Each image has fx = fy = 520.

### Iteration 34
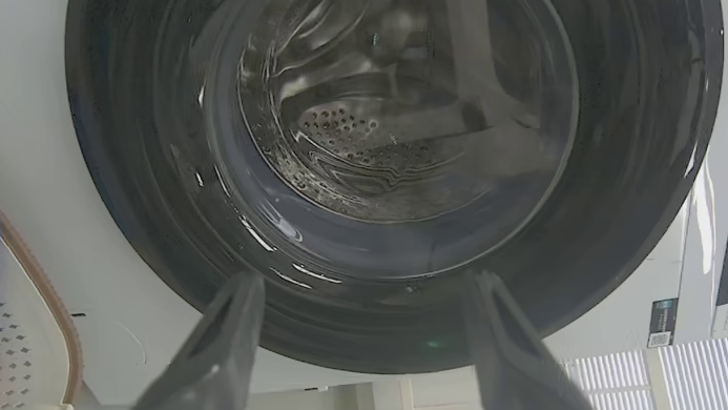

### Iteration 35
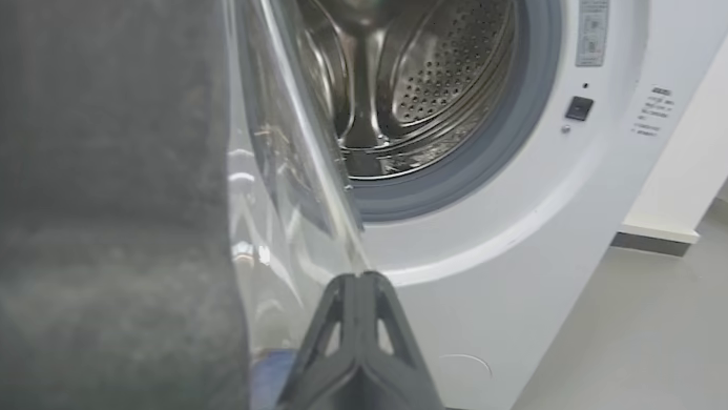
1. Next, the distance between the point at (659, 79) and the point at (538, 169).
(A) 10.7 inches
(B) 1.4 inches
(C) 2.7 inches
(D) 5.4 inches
D
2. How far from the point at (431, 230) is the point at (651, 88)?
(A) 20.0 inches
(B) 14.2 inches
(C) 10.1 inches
C
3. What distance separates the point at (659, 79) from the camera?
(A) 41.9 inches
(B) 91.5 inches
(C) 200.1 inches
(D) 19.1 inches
D
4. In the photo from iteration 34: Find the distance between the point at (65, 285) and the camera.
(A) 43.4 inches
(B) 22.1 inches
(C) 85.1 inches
B
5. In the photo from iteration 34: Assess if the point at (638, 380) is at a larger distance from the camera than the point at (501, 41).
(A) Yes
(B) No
A
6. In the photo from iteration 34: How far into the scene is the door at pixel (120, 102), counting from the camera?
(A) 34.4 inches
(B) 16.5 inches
B
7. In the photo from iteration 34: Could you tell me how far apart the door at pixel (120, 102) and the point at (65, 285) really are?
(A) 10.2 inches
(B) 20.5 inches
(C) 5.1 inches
A
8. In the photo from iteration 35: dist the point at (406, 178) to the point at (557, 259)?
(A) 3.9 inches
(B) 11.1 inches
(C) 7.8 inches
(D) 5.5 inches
C
